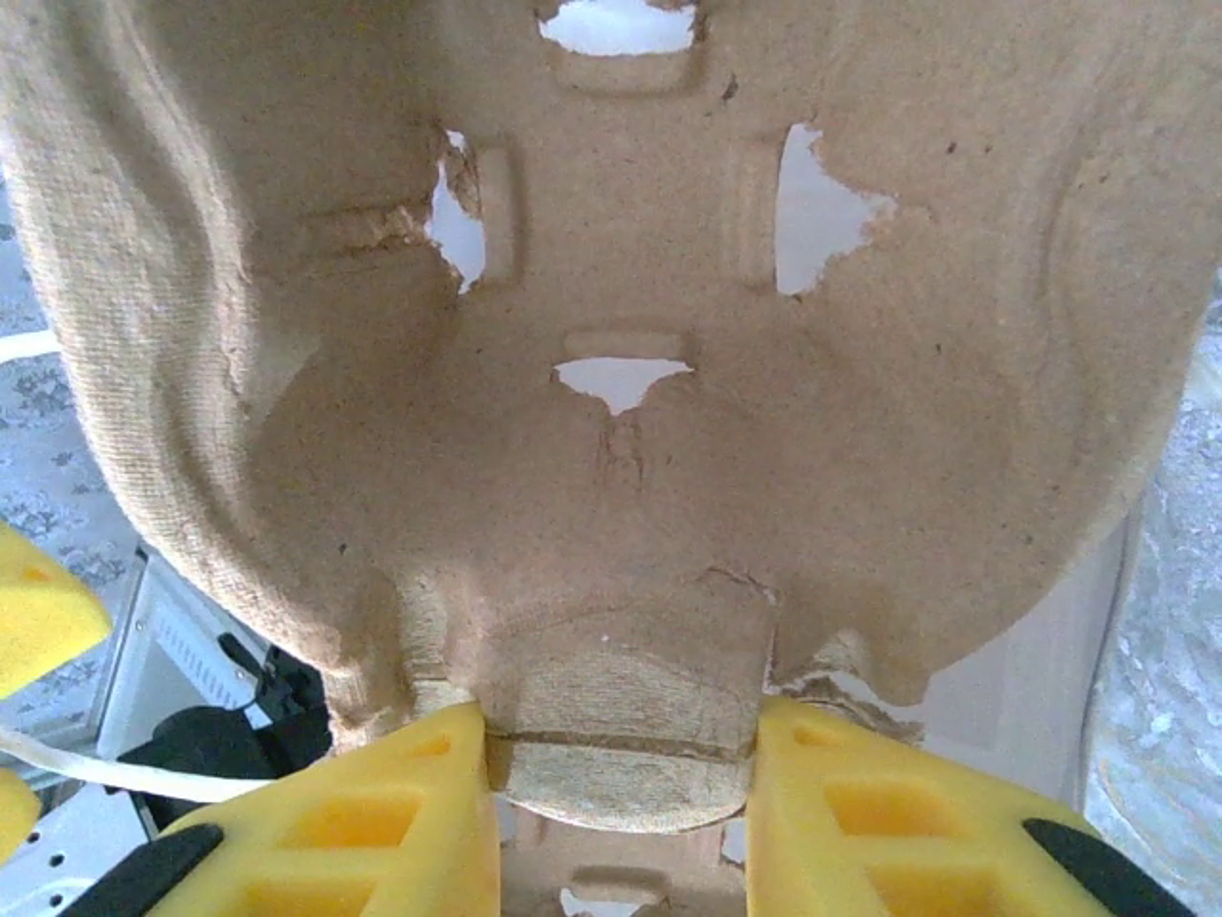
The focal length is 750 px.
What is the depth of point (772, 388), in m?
0.100
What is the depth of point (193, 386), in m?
0.073
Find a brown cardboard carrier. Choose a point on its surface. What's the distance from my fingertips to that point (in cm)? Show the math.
Where the fingertips would meet: pixel (622, 741), depth ≈ 9.3 cm
Brown cardboard carrier: pixel (350, 440), depth ≈ 9.0 cm
Forward = object depth − fingertip depth = 9.0 − 9.3 = -0.3 cm
Right of the fingertips ≈ -3.3 cm
Down from the fingertips ≈ -3.8 cm
Total distance = √(forward² + right² + down²) = √((-0.3)² + (-3.3)² + (-3.8)²) = 5.0 cm
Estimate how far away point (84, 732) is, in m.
0.730
